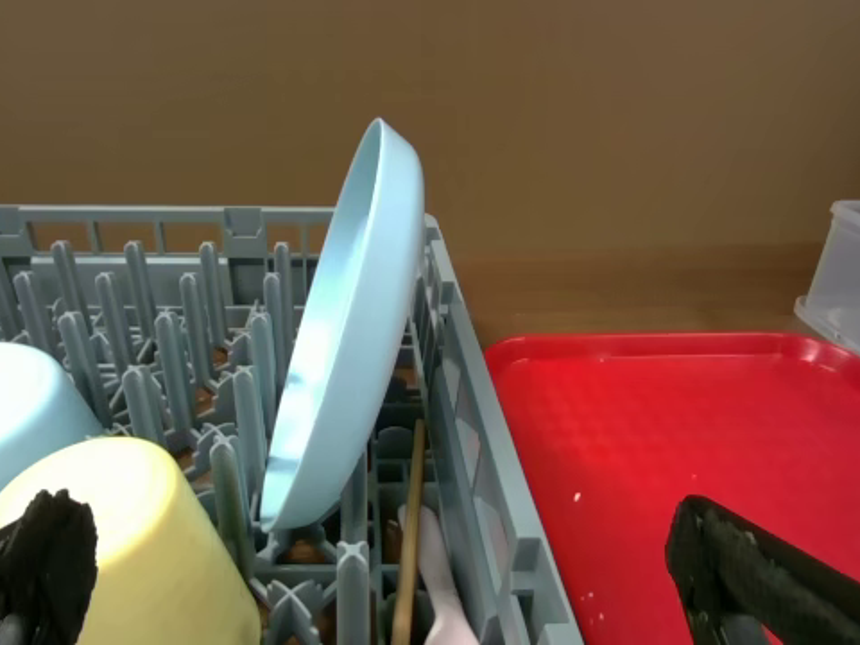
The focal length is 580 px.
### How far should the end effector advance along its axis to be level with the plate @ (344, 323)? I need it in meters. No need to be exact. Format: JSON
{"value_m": 0.09}

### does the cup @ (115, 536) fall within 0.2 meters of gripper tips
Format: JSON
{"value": true}

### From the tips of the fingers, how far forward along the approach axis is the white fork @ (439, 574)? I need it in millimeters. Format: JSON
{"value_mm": 104}

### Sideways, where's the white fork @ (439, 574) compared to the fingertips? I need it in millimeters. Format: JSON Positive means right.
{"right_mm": 25}

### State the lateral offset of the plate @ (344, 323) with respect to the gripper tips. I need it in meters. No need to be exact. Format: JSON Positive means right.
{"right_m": -0.01}

